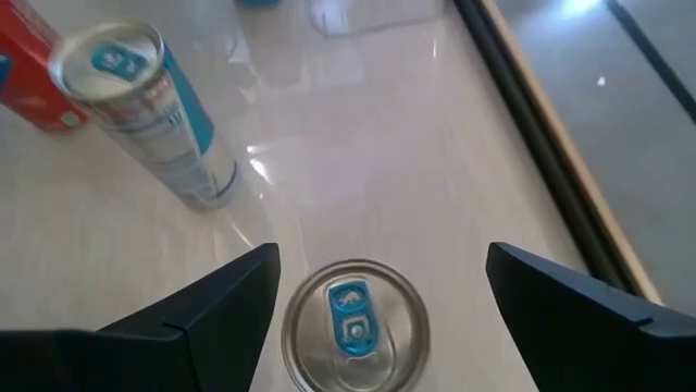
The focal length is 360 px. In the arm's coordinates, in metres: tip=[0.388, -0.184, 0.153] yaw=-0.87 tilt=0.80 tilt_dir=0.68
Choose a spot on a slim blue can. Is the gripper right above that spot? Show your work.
Slim blue can: pixel (353, 325)
Spot straight below the gripper: (365, 314)
Gap right in the picture ≈ -0.008 m
Gap up in the picture ≈ -0.006 m
Picture right, in the arm's axes = (cos(yaw), sin(yaw)) = (cos(-0.87), sin(-0.87)) = (0.645, -0.764)
Picture up, in the arm's axes = (-sin(yaw), cos(yaw)) = (0.764, 0.645)
Move = gap right × picture right + gap up × picture up = -0.008 × (0.645, -0.764) + (-0.006) × (0.764, 0.645) = (-0.010, 0.002) m
Goal = tip + move = (0.388, -0.184) + (-0.010, 0.002) = (0.378, -0.182) m
Distance to move = √((-0.010)² + 0.002²) = 0.010 m
Lined up (within 0.02 m)? 0.010 < 0.02, so yes
